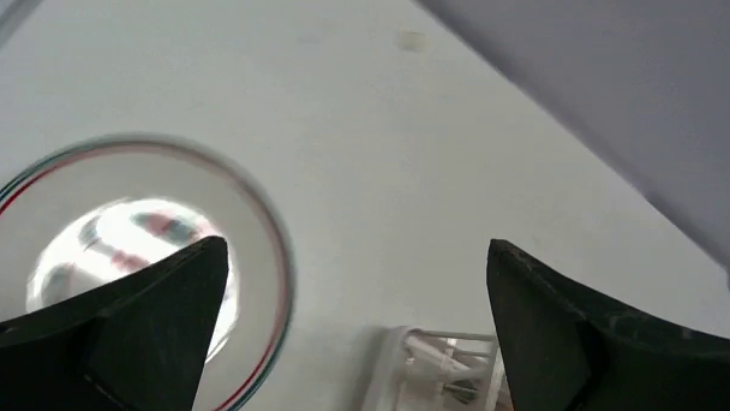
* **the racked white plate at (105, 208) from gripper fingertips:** 21.5 cm
